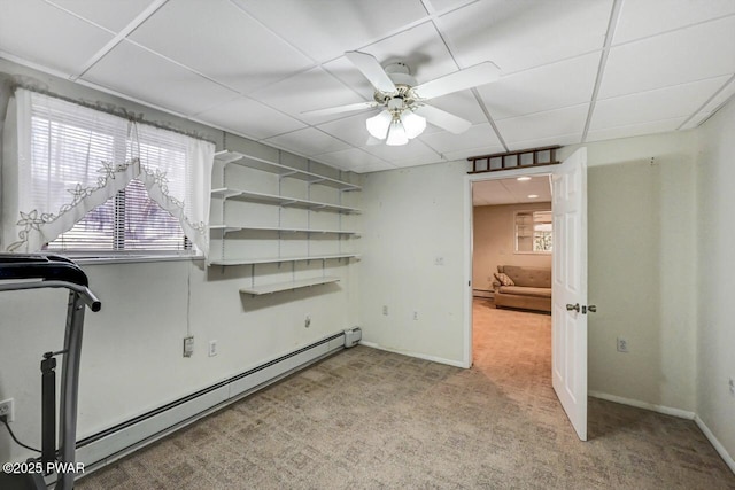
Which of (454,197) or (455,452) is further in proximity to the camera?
(454,197)

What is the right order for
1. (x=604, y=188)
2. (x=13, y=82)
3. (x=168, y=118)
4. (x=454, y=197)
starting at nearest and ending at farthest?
(x=13, y=82) < (x=168, y=118) < (x=604, y=188) < (x=454, y=197)

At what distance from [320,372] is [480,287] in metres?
5.69

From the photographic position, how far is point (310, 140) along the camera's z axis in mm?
2857

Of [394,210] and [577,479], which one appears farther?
[394,210]

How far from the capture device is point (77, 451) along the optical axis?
1.85 meters

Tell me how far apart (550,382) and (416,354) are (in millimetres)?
1403

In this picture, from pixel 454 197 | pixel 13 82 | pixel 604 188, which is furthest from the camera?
pixel 454 197

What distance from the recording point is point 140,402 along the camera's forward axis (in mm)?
2162

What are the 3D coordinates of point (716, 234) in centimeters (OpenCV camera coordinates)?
(243, -7, 219)

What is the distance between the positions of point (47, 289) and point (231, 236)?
1.20m

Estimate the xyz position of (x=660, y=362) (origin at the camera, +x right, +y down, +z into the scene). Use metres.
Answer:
(2.44, 0.97, 2.61)

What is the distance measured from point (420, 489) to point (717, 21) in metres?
2.60

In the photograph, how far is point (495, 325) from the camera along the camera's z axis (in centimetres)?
530

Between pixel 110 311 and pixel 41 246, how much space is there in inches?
21.1

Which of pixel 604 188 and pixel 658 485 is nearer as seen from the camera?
pixel 658 485

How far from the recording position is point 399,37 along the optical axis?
1.41 metres

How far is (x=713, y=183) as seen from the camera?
2.23 metres

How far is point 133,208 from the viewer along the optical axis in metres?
2.19

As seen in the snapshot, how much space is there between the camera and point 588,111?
2.20m

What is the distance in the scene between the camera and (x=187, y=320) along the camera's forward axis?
2439mm

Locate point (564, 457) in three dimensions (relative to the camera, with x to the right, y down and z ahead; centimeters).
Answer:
(128, 138, 204)

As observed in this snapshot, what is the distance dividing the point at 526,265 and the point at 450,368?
4.98 m
